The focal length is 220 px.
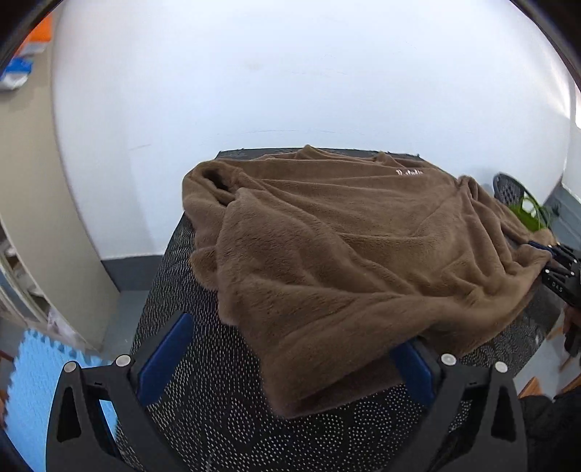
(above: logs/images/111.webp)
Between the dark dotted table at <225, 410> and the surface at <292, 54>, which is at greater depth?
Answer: surface at <292, 54>
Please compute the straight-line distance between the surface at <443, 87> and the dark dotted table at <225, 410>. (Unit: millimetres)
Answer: 1078
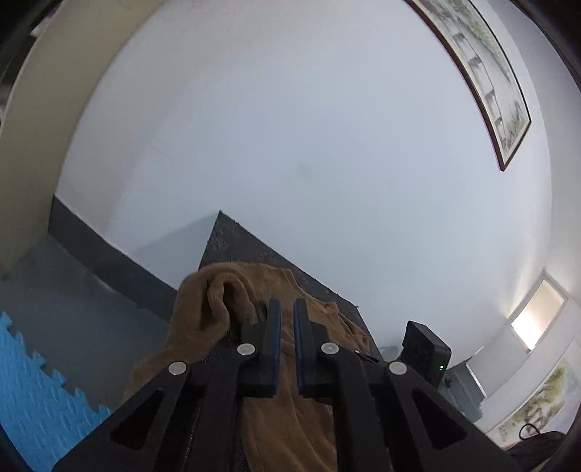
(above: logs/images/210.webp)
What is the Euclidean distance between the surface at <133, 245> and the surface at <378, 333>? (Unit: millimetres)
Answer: 1348
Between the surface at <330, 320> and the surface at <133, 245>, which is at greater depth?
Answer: surface at <133, 245>
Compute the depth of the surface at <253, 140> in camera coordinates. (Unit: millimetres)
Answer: 641
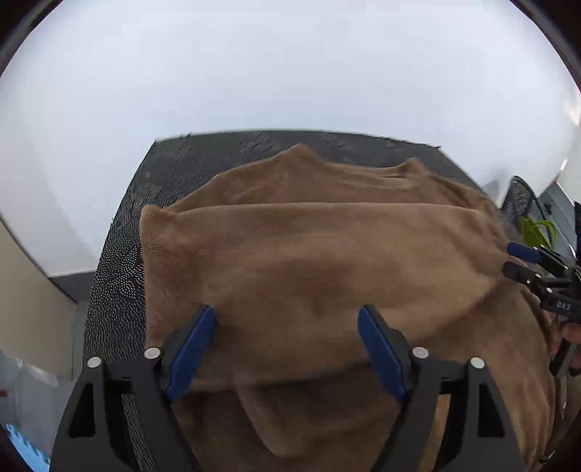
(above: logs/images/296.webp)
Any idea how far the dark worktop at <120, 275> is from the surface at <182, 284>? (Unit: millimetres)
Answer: 78
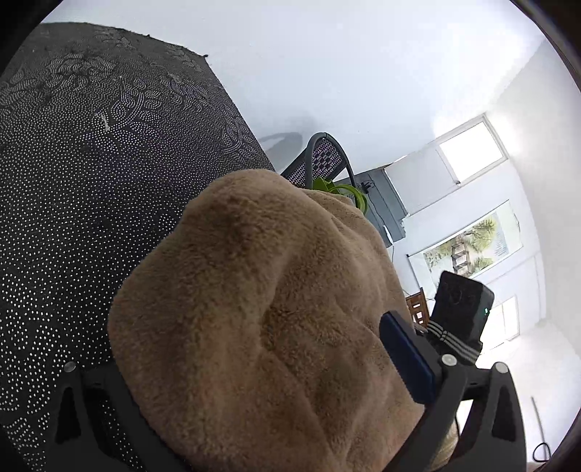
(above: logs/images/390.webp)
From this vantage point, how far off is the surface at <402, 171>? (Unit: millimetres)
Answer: 2782
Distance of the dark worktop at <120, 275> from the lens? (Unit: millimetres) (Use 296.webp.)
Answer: 159
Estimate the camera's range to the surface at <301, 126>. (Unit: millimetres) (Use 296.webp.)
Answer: 432
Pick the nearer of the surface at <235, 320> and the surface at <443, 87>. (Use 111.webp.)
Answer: surface at <235, 320>
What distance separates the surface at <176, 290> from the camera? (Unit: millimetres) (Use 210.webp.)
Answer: 859
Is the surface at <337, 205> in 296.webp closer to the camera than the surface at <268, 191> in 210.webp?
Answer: Yes
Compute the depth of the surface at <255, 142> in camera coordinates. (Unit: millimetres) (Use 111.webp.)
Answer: 659
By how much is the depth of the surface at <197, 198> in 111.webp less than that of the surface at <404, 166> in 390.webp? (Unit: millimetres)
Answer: 2505
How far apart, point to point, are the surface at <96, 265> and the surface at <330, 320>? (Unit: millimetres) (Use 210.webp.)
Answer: 1010
